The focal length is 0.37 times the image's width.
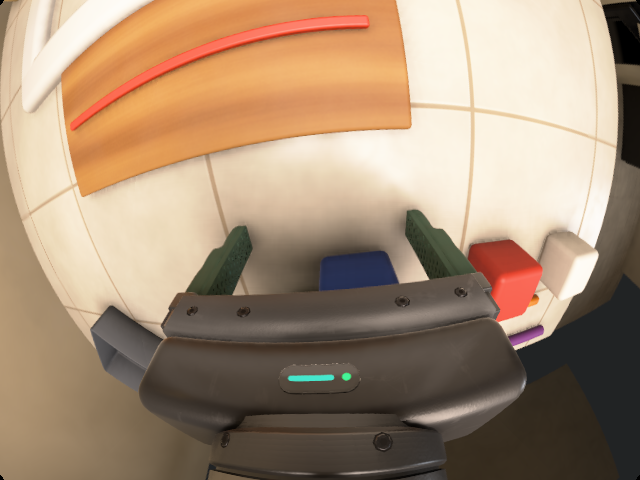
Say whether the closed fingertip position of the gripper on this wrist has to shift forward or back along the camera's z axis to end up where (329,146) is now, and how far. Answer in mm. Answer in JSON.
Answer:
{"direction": "back", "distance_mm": 25}

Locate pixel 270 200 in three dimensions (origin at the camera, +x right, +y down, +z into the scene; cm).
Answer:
(-3.3, -2.6, 15.6)

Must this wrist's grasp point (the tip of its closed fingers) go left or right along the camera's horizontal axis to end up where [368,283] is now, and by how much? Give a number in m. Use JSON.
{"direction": "right", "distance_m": 0.024}

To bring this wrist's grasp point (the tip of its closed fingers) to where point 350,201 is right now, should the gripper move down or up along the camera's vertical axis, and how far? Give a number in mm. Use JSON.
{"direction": "up", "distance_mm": 18}

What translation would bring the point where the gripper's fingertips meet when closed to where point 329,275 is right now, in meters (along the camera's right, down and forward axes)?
(0.001, 0.029, -0.015)

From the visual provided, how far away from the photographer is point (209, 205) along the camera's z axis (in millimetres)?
158

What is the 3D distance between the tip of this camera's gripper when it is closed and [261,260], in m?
0.056

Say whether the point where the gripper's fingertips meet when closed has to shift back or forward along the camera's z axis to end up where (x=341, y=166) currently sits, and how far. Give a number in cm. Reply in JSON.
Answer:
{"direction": "back", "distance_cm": 2.0}

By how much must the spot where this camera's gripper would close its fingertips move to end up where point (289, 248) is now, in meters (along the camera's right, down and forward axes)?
(-0.027, 0.013, 0.009)

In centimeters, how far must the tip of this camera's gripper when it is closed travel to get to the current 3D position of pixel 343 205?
2.1

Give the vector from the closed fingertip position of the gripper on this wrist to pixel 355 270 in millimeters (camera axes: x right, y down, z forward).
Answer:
(18, 26, -14)

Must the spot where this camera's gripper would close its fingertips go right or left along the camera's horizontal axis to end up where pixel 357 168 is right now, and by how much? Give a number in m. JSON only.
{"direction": "right", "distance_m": 0.019}

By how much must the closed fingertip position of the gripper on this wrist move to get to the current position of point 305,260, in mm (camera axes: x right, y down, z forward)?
(-15, 22, 13)

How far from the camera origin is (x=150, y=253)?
180 millimetres

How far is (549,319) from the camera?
0.719 feet

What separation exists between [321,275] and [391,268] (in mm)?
45

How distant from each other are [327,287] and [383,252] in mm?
51

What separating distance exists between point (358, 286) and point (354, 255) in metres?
0.034

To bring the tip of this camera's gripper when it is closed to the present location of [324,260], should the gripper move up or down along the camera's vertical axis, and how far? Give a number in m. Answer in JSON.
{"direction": "down", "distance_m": 0.021}

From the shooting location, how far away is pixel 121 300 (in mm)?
215
